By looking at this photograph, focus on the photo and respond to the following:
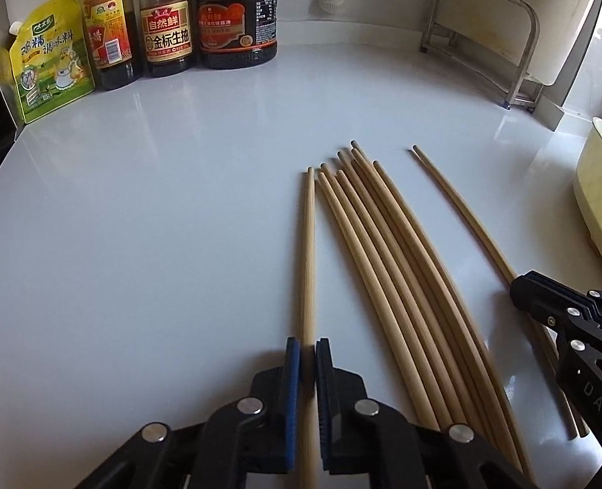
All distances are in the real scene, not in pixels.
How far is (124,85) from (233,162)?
0.26 m

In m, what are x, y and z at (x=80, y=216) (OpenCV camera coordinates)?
(-0.153, -0.023, 0.172)

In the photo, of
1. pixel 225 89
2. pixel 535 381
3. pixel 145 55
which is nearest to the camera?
pixel 535 381

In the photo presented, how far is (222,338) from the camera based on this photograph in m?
0.13

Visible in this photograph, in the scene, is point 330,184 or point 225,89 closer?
point 330,184

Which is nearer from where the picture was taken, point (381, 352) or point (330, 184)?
point (381, 352)

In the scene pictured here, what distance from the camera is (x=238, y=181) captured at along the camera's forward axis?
7.59 inches

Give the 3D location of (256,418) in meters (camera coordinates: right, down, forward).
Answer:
(-0.012, 0.045, 0.070)

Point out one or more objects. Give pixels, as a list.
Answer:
- yellow seasoning pouch (51,61)

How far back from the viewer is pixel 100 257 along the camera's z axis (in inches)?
6.01

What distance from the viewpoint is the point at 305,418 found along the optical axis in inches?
4.18

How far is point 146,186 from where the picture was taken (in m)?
0.19

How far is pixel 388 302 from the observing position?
138mm

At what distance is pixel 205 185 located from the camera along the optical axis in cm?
19.0

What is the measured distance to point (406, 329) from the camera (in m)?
0.13

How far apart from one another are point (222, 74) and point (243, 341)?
311 millimetres

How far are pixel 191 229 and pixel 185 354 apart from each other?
7.3 cm

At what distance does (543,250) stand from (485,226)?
0.06 m
